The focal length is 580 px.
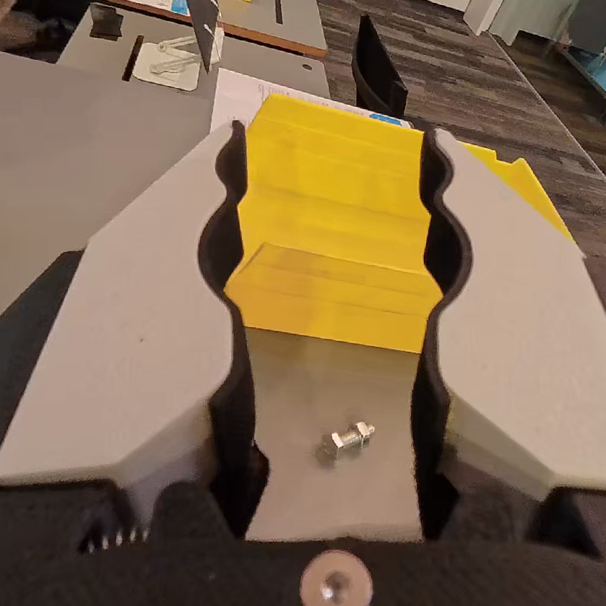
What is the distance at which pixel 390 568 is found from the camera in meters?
0.056

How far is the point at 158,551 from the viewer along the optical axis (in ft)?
0.192

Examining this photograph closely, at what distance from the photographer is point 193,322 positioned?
83 mm

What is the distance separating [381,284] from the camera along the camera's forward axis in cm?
42.7

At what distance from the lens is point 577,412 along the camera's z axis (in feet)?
0.234

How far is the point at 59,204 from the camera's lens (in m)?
0.501

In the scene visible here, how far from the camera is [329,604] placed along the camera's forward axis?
5.8cm

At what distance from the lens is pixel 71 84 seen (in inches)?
24.36

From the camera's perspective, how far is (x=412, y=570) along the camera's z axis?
0.056 metres
